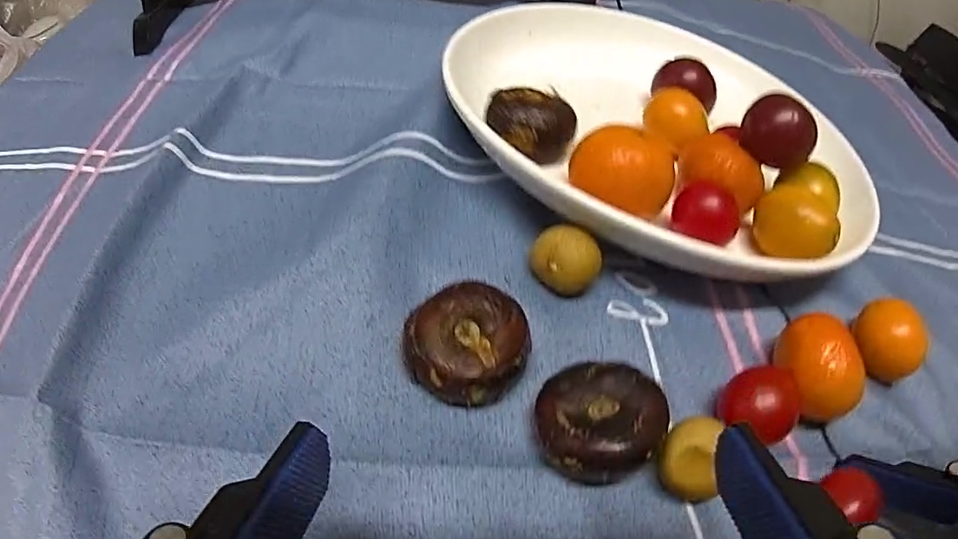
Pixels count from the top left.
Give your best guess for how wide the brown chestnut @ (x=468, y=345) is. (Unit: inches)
Around 1.6 in
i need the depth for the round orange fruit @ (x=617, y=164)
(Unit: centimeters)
Around 20.5 cm
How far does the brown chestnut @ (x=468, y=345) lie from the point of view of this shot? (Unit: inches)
Around 6.5 in
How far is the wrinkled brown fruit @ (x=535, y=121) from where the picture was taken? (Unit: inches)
Around 9.0 in
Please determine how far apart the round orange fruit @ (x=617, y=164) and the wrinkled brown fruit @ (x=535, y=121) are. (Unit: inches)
Around 1.9 in
